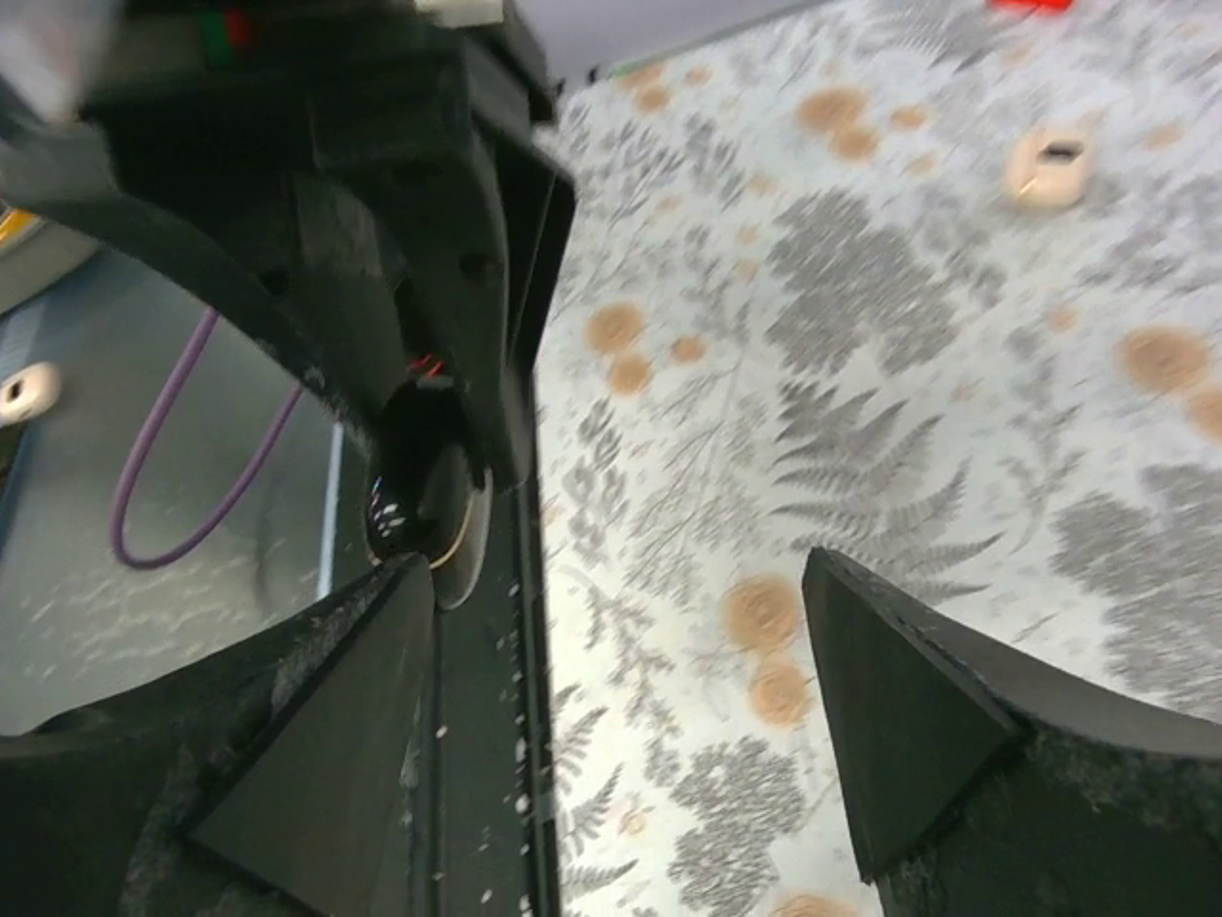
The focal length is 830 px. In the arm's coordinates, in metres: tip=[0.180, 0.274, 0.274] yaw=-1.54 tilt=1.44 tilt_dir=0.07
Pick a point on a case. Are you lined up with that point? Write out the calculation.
Case: at (424, 512)
Spot straight below the gripper: (794, 813)
Offset right in the picture ≈ -0.045 m
Offset up in the picture ≈ 0.022 m
Picture right, in the arm's axes = (cos(yaw), sin(yaw)) = (cos(-1.54), sin(-1.54)) = (0.031, -1.000)
Picture up, in the arm's axes = (-sin(yaw), cos(yaw)) = (1.000, 0.031)
Move = offset right × picture right + offset up × picture up = -0.045 × (0.031, -1.000) + 0.022 × (1.000, 0.031) = (0.021, 0.046) m
Goal = tip + move = (0.180, 0.274) + (0.021, 0.046) = (0.201, 0.320) m
Distance to move = √(0.021² + 0.046²) = 0.051 m
Lined up (within 0.02 m)? 0.051 ≥ 0.02, so no
